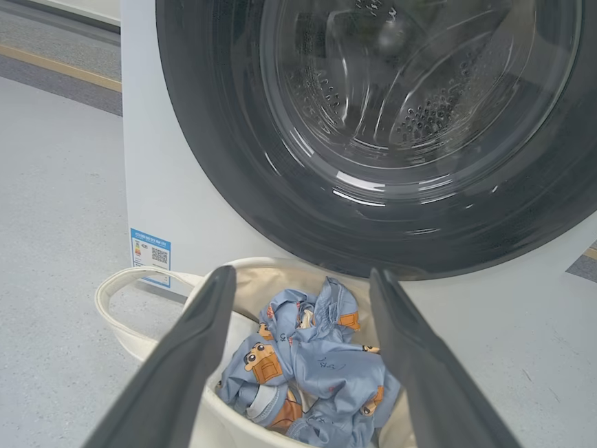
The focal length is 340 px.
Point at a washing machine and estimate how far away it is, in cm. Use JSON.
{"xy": [417, 140], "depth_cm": 39.0}
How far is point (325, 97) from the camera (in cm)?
38.7
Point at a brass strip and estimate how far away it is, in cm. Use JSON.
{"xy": [71, 73], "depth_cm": 106.8}
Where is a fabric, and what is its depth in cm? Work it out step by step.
Pixel: (298, 367)
Edge pixels: (259, 328), (390, 413)
Apparent size = sqrt((390 - 259)^2 + (413 - 328)^2) = 156 px
Actual size: about 18.9 cm
Distance = focal length * actual size / apparent size = 340 * 18.9 / 156 = 41.2 cm
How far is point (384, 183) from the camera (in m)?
0.425
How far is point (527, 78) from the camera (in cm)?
31.8
